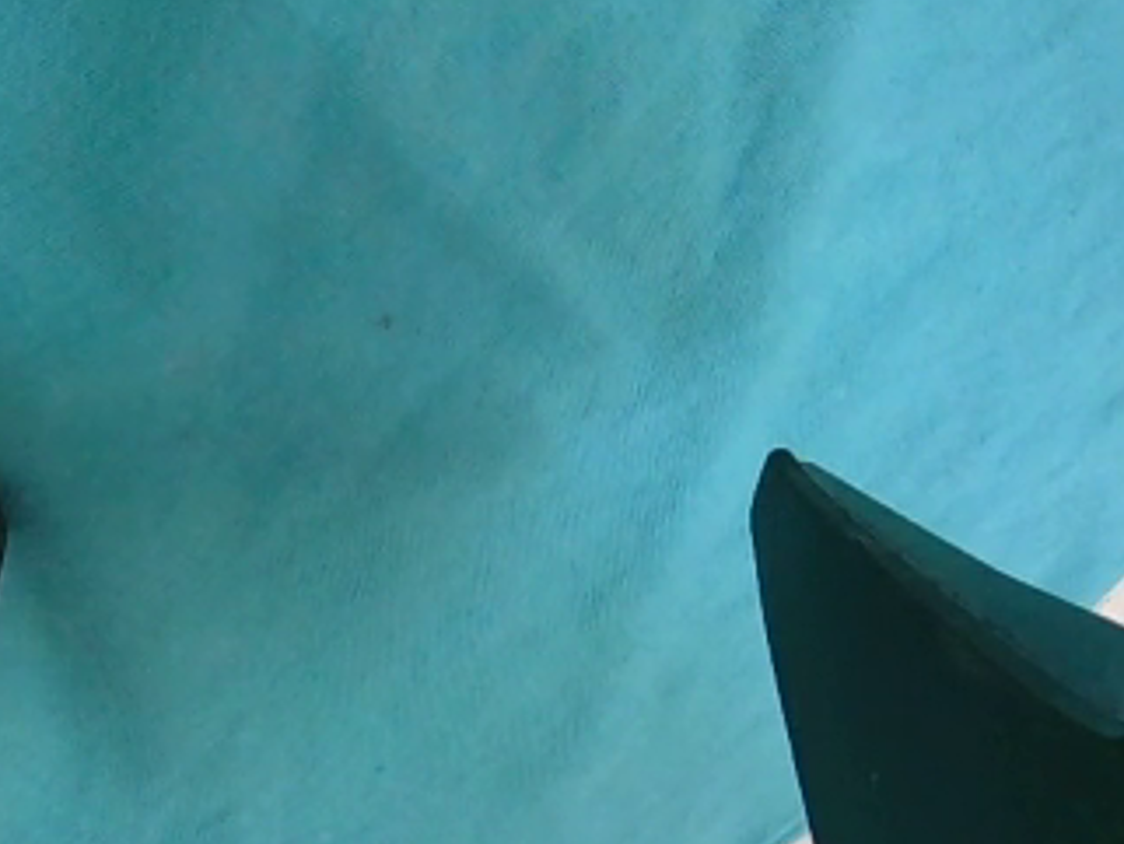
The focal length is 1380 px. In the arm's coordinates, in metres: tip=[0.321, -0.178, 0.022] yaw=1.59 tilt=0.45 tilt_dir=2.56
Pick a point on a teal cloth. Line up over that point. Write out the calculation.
Teal cloth: at (348, 33)
Spot straight below the gripper: (336, 432)
Error right in the picture ≈ 0.002 m
Error up in the picture ≈ 0.048 m
Picture right, in the arm's axes = (cos(yaw), sin(yaw)) = (cos(1.59), sin(1.59)) = (-0.019, 1.000)
Picture up, in the arm's axes = (-sin(yaw), cos(yaw)) = (-1.000, -0.019)
Move = error right × picture right + error up × picture up = 0.002 × (-0.019, 1.000) + 0.048 × (-1.000, -0.019) = (-0.048, 0.001) m
Goal = tip + move = (0.321, -0.178) + (-0.048, 0.001) = (0.273, -0.177) m
Length of the move = √((-0.048)² + 0.001²) = 0.048 m
Lined up before the move (within 0.02 m)? 0.048 ≥ 0.02, so no
